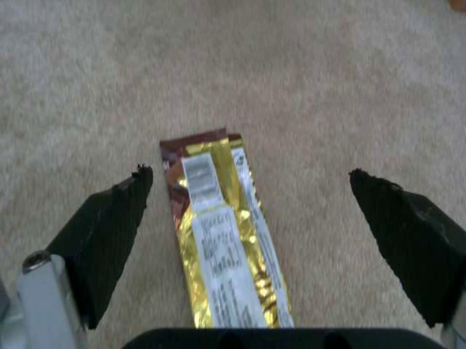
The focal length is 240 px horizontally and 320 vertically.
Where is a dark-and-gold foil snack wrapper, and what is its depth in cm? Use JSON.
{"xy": [230, 287], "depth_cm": 16.1}
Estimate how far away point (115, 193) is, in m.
0.092
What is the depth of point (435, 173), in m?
0.299
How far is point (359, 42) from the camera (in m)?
0.383
